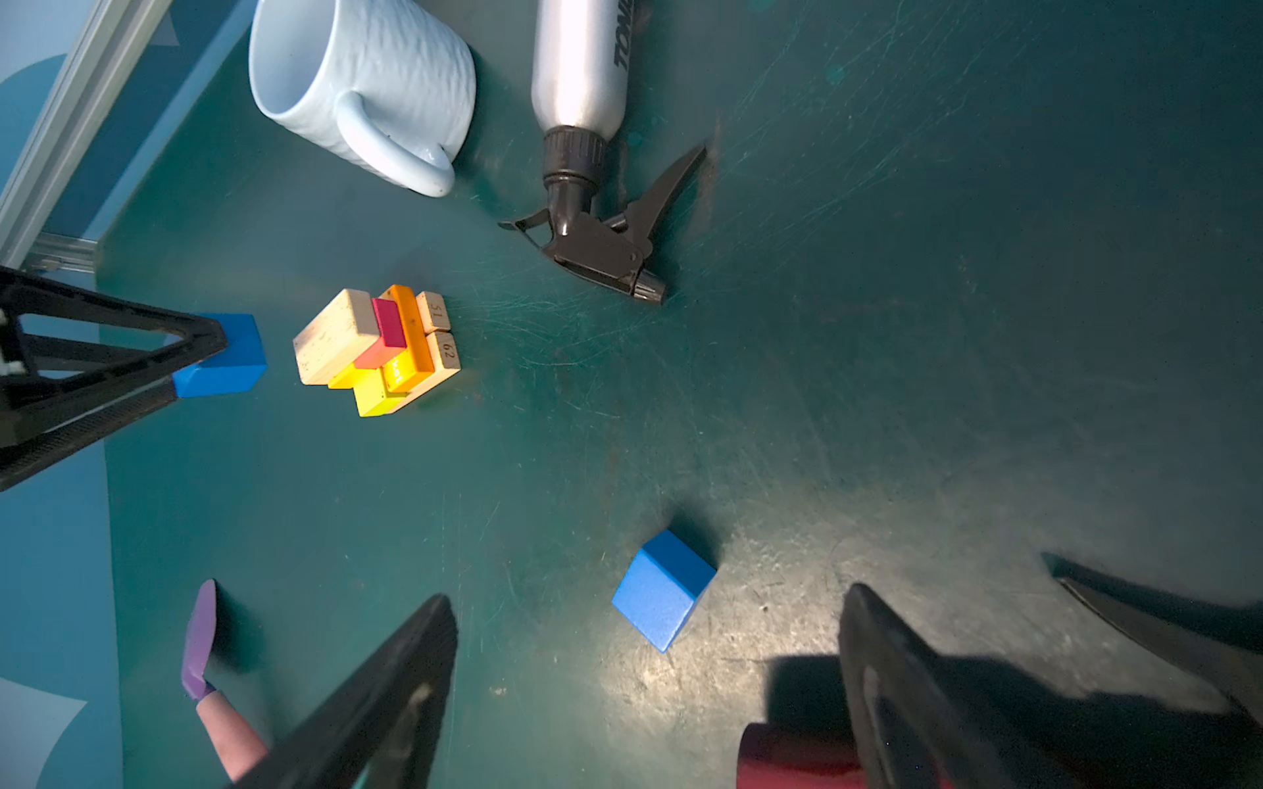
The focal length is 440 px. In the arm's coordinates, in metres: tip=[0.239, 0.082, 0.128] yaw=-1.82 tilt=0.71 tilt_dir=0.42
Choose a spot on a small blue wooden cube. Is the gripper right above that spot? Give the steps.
Small blue wooden cube: pixel (668, 576)
Where the gripper would land: (755, 500)
Gap right in the picture ≈ -0.030 m
Gap up in the picture ≈ -0.027 m
Picture right, in the arm's axes = (cos(yaw), sin(yaw)) = (cos(-1.82), sin(-1.82)) = (-0.247, -0.969)
Picture up, in the arm's axes = (-sin(yaw), cos(yaw)) = (0.969, -0.247)
Move = gap right × picture right + gap up × picture up = -0.030 × (-0.247, -0.969) + (-0.027) × (0.969, -0.247) = (-0.019, 0.036) m
Goal = tip + move = (0.239, 0.082) + (-0.019, 0.036) = (0.220, 0.118) m
Length of the move = √((-0.019)² + 0.036²) = 0.041 m
Lined up (within 0.02 m)? 0.041 ≥ 0.02, so no
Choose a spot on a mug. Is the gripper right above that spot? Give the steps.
Mug: pixel (362, 72)
Where the gripper would land: (755, 500)
Gap right in the picture ≈ -0.182 m
Gap up in the picture ≈ 0.200 m
Picture right, in the arm's axes = (cos(yaw), sin(yaw)) = (cos(-1.82), sin(-1.82)) = (-0.247, -0.969)
Picture up, in the arm's axes = (-sin(yaw), cos(yaw)) = (0.969, -0.247)
Move = gap right × picture right + gap up × picture up = -0.182 × (-0.247, -0.969) + 0.200 × (0.969, -0.247) = (0.239, 0.127) m
Goal = tip + move = (0.239, 0.082) + (0.239, 0.127) = (0.478, 0.209) m
Length of the move = √(0.239² + 0.127²) = 0.271 m
Lined up (within 0.02 m)? 0.271 ≥ 0.02, so no
